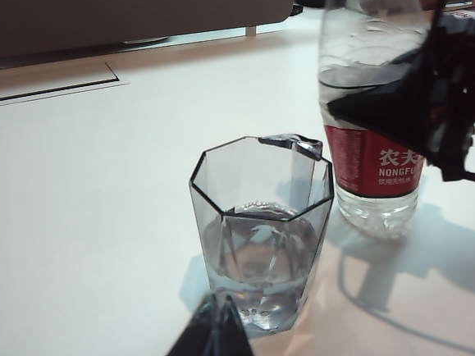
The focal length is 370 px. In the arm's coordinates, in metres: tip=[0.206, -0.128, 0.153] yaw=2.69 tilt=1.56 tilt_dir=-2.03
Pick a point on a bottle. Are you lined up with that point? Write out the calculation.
Bottle: pixel (374, 23)
Where the gripper would land if lowered straight down: below the image
Gap right in the image ≈ 0.080 m
Gap up in the image ≈ 0.174 m
Image right, in the arm's axes = (cos(yaw), sin(yaw)) = (cos(2.69), sin(2.69)) = (-0.900, 0.436)
Image up, in the arm's axes = (-sin(yaw), cos(yaw)) = (-0.436, -0.900)
Move = gap right × image right + gap up × image up = 0.080 × (-0.900, 0.436) + 0.174 × (-0.436, -0.900) = (-0.148, -0.122) m
Target = tip + move = (0.206, -0.128) + (-0.148, -0.122) = (0.058, -0.250) m
Length of the move = √((-0.148)² + (-0.122)²) = 0.192 m
Lined up (within 0.02 m)? 0.192 ≥ 0.02, so no
